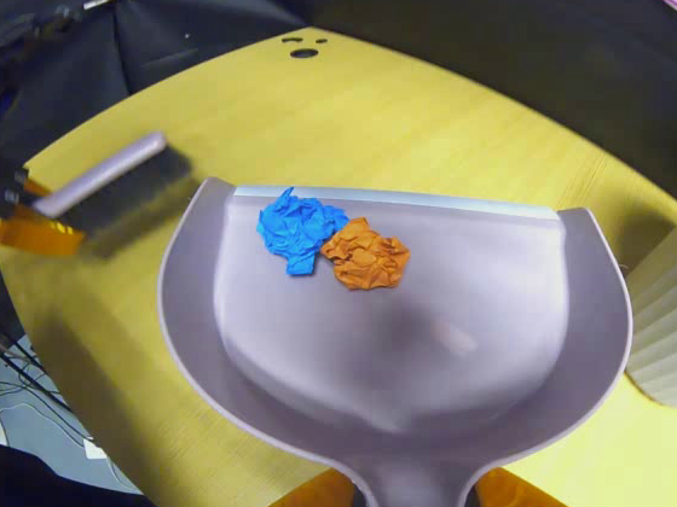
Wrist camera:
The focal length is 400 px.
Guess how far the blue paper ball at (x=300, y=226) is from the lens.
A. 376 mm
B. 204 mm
B
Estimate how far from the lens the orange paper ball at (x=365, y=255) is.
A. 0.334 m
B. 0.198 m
B
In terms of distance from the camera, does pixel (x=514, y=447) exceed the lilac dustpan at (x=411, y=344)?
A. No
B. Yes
A
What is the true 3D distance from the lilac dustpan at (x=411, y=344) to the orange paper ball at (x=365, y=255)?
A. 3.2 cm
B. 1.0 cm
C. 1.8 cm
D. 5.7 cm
D
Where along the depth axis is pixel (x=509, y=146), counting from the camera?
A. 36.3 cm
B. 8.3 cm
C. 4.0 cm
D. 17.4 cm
A
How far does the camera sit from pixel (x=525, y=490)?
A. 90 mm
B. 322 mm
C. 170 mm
A
